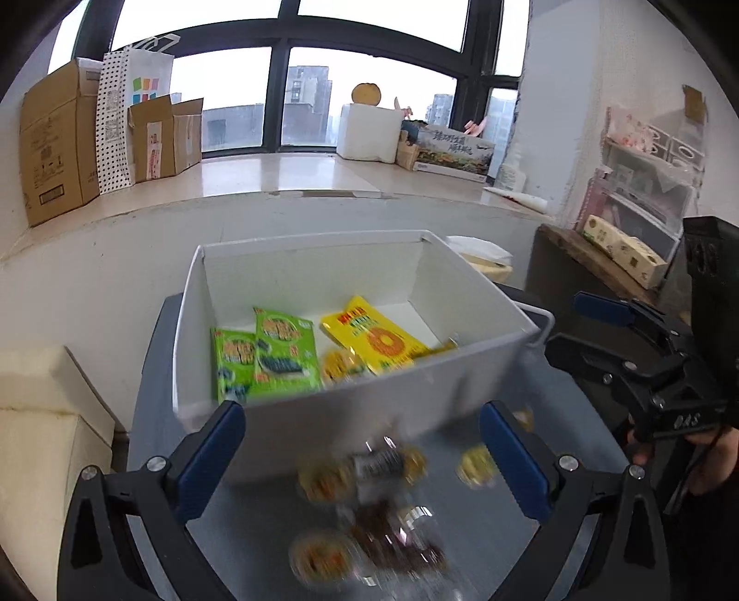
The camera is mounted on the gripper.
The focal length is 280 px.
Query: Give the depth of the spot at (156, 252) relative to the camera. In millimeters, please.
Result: Its depth is about 381 millimeters.
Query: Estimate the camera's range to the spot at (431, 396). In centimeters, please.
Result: Maybe 20.8 centimeters.
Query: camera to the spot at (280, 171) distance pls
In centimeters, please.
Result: Depth: 54.2 centimeters.
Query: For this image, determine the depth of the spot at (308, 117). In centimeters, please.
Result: Around 78.4 centimeters.
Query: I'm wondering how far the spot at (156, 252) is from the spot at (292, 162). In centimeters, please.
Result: Approximately 43.2 centimeters.
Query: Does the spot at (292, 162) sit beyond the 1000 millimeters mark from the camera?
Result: Nope.
